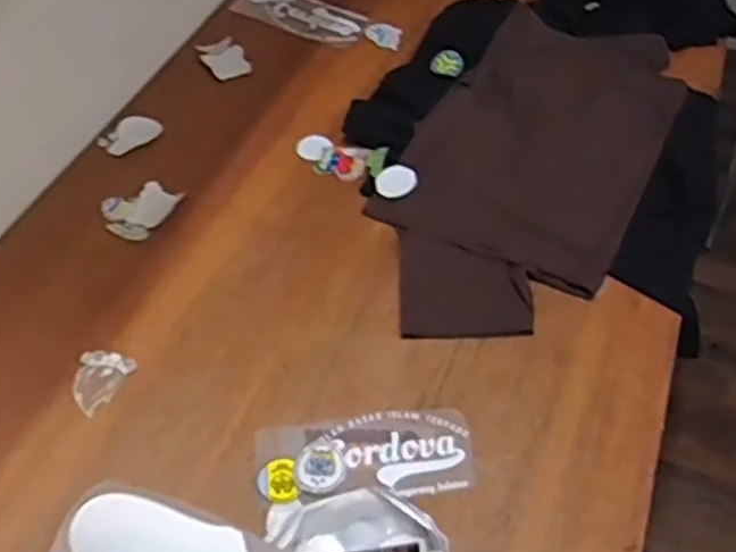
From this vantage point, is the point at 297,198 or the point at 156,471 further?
the point at 297,198

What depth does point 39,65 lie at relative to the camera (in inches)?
46.88

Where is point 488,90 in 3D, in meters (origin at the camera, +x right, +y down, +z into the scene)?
(0.197, -0.302, 1.282)

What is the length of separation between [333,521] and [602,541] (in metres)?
0.289

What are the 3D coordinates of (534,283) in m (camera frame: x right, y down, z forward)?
(0.227, 0.010, 1.065)

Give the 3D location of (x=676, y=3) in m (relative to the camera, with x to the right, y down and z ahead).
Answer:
(0.634, -0.562, 1.586)

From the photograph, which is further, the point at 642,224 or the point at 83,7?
the point at 83,7

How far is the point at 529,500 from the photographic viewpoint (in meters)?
0.866

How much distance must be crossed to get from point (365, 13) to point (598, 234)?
0.653 meters

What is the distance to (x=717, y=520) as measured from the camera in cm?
168.1

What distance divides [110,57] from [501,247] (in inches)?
26.35

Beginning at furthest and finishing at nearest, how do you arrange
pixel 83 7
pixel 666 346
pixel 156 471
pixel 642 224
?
pixel 83 7 → pixel 642 224 → pixel 666 346 → pixel 156 471

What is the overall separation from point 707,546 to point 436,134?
1.106 metres

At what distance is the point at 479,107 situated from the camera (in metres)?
1.249

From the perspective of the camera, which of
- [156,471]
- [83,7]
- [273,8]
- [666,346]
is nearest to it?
[156,471]

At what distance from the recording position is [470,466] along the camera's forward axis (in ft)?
2.951

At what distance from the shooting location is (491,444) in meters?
0.915

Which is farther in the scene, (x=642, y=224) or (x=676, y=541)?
(x=676, y=541)

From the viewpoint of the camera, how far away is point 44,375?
1.000 m

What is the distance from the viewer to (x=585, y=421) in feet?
3.077

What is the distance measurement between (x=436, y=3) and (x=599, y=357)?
0.790m

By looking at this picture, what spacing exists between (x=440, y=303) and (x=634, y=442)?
304 millimetres

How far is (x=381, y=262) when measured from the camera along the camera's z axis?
1.085 metres
